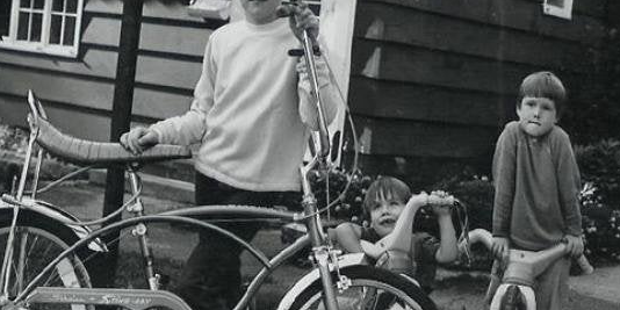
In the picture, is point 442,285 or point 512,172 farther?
point 442,285

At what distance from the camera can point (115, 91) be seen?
3.11 m

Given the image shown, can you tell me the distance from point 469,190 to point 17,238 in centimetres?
156

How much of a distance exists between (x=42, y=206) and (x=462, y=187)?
1465mm

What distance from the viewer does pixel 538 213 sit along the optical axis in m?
2.51

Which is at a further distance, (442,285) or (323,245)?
(442,285)

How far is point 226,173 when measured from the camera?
258cm

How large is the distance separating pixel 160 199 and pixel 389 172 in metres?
0.89

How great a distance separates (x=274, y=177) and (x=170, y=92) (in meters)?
1.06

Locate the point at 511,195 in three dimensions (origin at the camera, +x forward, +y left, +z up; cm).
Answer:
(255, -64, -13)

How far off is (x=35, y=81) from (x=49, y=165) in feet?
1.93

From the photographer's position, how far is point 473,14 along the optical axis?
10.3 ft

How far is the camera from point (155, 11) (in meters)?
3.42

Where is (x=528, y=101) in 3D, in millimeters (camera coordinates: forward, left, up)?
(2520, -689, 168)

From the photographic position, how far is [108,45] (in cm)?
353

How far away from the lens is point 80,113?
357 centimetres

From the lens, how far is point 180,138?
2604mm

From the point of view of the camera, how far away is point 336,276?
2263 mm

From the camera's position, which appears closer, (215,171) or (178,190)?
(215,171)

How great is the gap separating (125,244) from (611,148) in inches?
75.2

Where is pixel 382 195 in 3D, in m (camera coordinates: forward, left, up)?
(2.70, -0.24, -0.14)
